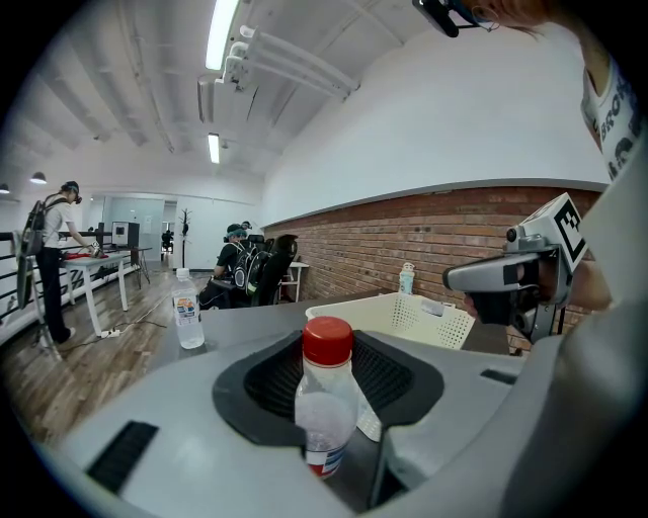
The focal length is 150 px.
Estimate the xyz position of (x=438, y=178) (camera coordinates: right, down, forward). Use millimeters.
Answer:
(624, -433, 676)

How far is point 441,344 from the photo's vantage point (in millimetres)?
340

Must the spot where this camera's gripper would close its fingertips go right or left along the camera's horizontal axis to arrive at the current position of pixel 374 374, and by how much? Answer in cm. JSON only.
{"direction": "right", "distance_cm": 1.8}

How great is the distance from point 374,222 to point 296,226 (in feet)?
5.076

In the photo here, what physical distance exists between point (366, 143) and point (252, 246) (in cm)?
145.6

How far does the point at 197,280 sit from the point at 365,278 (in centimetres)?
382.6

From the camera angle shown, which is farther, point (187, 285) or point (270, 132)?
point (270, 132)

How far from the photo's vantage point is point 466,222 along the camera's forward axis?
663mm

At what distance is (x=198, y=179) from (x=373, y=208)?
473.5 centimetres

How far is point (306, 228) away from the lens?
7.113 feet

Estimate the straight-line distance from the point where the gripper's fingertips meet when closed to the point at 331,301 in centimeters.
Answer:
67.2

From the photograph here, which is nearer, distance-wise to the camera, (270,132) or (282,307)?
(282,307)

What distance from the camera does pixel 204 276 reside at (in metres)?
3.527

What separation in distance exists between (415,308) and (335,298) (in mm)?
442

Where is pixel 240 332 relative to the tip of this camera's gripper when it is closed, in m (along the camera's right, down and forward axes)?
(-0.260, 0.171, 0.285)

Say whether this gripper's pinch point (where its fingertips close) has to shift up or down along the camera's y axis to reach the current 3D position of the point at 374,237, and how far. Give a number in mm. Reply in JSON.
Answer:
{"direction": "up", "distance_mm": 215}

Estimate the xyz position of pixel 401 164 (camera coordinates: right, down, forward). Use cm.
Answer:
(50.2, -61.4, 86.2)

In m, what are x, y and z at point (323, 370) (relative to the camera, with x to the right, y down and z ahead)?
(-0.001, 0.073, 0.085)

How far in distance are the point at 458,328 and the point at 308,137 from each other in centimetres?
272.8

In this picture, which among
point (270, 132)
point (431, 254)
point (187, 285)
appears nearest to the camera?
point (187, 285)

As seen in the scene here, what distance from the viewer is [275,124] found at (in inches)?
87.14

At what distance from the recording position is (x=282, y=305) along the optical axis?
64.5 cm

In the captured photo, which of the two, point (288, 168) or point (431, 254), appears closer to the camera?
point (431, 254)

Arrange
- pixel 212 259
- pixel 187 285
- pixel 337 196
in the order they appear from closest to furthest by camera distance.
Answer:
pixel 187 285 < pixel 337 196 < pixel 212 259

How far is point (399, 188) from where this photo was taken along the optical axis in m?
0.885

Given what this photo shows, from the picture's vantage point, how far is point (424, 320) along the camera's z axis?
400mm

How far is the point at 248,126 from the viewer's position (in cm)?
224.5
